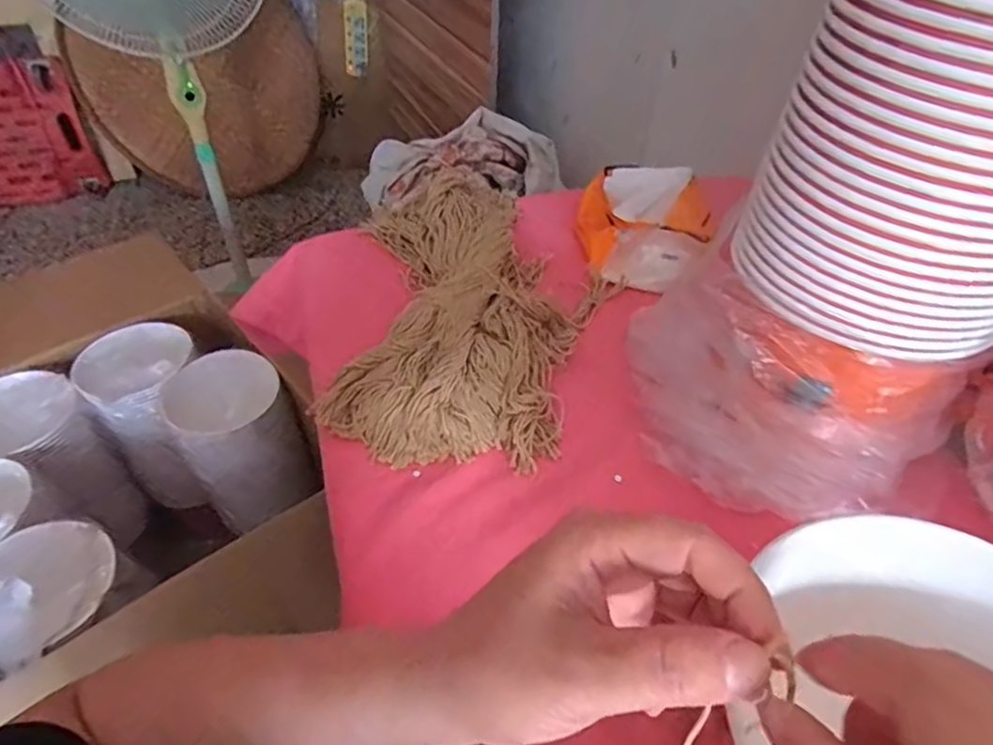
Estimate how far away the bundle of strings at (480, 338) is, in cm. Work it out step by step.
Opposite edges: (480, 175), (386, 465)
True span ≈ 27.0 cm
Apparent span = sqrt((480 - 386)^2 + (465 - 175)^2) = 305 px
Focal length ≈ 610 px
Distance = focal length * true span / apparent span = 610 * 27.0 / 305 = 54.0 cm
